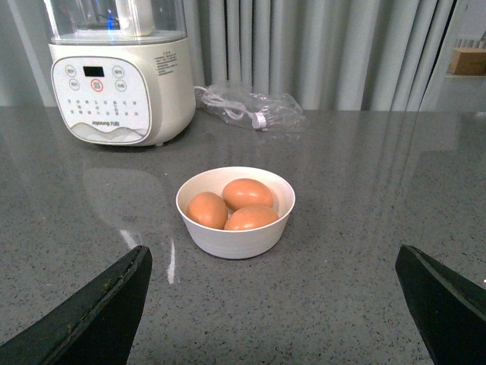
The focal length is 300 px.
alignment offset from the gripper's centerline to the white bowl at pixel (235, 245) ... Left by 15 millimetres; down by 112 millimetres.
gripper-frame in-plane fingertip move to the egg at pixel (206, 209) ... Left by 44 millimetres; down by 98 millimetres.
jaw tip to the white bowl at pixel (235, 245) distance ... 174 millimetres.
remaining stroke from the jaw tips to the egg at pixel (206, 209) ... 169 millimetres.
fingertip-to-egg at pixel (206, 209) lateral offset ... Left by 44 millimetres.
